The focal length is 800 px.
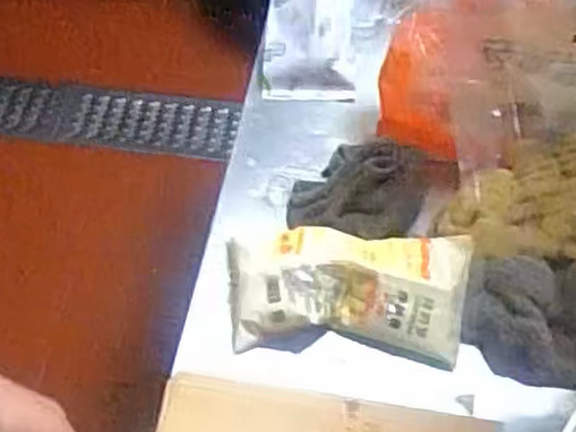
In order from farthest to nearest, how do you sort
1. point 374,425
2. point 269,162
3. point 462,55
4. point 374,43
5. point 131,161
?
point 131,161 > point 374,43 > point 269,162 > point 462,55 > point 374,425

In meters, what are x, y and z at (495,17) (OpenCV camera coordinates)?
(0.193, -0.185, 0.751)

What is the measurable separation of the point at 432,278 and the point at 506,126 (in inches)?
7.34

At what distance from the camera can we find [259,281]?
0.769m

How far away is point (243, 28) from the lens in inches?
82.29

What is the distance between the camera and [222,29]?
6.889 ft

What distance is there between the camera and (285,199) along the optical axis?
2.854 ft

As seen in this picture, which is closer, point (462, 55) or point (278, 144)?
point (462, 55)

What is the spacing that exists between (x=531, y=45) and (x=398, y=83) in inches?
5.92

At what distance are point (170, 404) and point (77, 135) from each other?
140.7 centimetres

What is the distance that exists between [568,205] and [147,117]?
1.404 metres

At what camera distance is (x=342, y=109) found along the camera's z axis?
3.085 feet

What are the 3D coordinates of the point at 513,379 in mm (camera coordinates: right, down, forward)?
(225, 163, 805)

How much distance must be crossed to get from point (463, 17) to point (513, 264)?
0.788 feet

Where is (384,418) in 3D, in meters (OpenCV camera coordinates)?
(0.087, 0.184, 0.727)

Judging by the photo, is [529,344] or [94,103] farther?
[94,103]

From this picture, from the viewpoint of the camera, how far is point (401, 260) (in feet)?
2.579

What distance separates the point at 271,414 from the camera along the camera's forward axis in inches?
28.91

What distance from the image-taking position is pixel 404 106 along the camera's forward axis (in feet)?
2.880

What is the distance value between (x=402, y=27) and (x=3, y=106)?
1432 mm

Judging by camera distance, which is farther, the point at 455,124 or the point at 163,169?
the point at 163,169

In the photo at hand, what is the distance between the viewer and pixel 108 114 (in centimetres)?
201.2

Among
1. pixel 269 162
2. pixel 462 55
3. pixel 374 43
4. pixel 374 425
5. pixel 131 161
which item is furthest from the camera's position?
pixel 131 161
